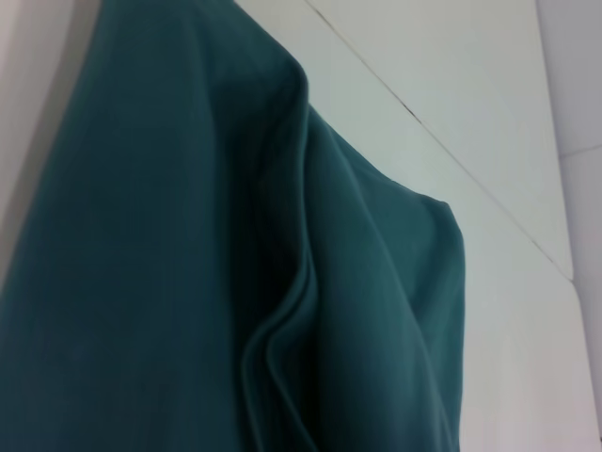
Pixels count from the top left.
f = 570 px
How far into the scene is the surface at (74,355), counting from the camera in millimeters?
166mm
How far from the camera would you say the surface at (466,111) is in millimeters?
520mm
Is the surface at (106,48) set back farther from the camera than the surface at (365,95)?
No
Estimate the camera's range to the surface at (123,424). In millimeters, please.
175mm
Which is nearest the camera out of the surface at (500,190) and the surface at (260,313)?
The surface at (260,313)
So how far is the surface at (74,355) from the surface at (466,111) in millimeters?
439mm
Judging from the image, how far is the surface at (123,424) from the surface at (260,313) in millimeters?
73mm
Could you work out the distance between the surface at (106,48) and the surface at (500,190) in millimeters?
447mm
